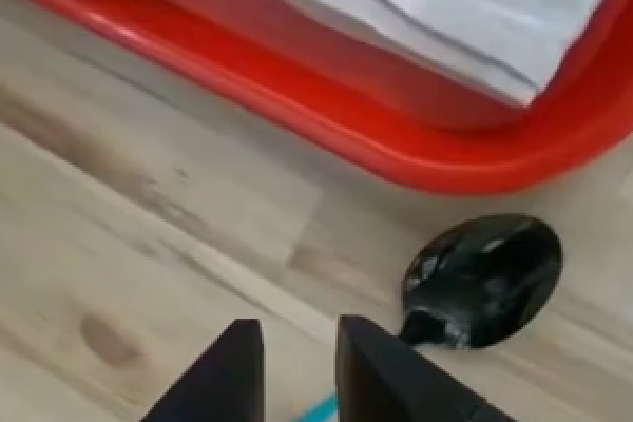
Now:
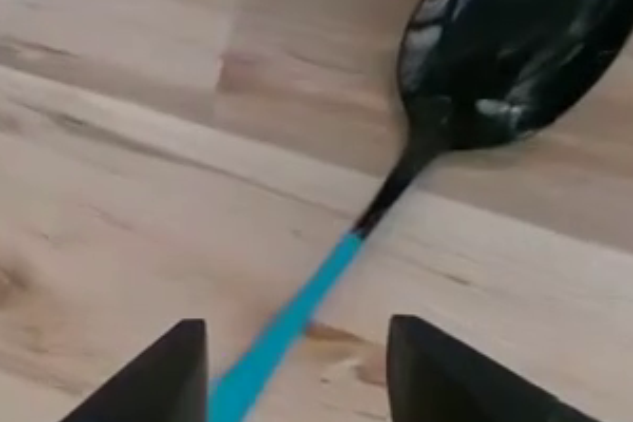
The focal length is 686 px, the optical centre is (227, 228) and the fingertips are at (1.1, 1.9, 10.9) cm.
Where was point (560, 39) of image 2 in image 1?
[504, 296]
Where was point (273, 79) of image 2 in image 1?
[322, 267]
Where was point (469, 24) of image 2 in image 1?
[451, 269]
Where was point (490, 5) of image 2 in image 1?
[466, 261]
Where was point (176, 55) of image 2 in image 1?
[265, 236]
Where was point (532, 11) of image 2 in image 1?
[491, 271]
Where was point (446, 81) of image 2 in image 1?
[433, 297]
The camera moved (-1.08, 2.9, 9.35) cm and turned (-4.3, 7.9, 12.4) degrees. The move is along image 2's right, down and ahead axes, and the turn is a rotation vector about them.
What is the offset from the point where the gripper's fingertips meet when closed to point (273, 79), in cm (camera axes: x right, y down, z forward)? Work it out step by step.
In image 1: (322, 267)
Lens distortion: small
With the camera's turn undone = (322, 267) rotated by (4.3, -7.9, -12.4) degrees = (228, 205)
Disparity in y = 205 - 79 = 126 px
Pixels from centre = 205 - 228 = -23 px
Depth = (focal length * move down - pixels from centre * move ahead) / disparity = (686 * 2.9 - (-23) * 9.35) / 126 = (1989.4 - (-215.05)) / 126 = 2204.45 / 126 = 17.5 cm
Right of the camera = (x - centre x) * depth / focal length = (273 - 227) * 17.5 / 686 = 1.2 cm
Down from the camera = (y - centre y) * depth / focal length = (79 - 228) * 17.5 / 686 = -3.8 cm
From the fingertips = (right, down, depth) - fingertips = (1.2, -3.8, 17.5) - (1.1, 1.9, 10.9) = (0.1, -5.7, 6.6) cm
Would the fingertips close on that exact spot? no
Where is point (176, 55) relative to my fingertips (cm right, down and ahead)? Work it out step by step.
In image 1: (265, 236)
Lens distortion: small
With the camera's turn undone = (265, 236) rotated by (4.3, -7.9, -12.4) degrees = (166, 187)
Disparity in y = 187 - 55 = 132 px
Pixels from centre = 187 - 228 = -41 px
Depth = (focal length * move down - pixels from centre * move ahead) / disparity = (686 * 2.9 - (-41) * 9.35) / 132 = (1989.4 - (-383.35)) / 132 = 2372.75 / 132 = 18.0 cm
Right of the camera = (x - centre x) * depth / focal length = (176 - 227) * 18.0 / 686 = -1.3 cm
Down from the camera = (y - centre y) * depth / focal length = (55 - 228) * 18.0 / 686 = -4.5 cm
From the fingertips = (right, down, depth) - fingertips = (-1.3, -4.5, 18.0) - (1.1, 1.9, 10.9) = (-2.4, -6.4, 7.1) cm
Would the fingertips close on that exact spot? no
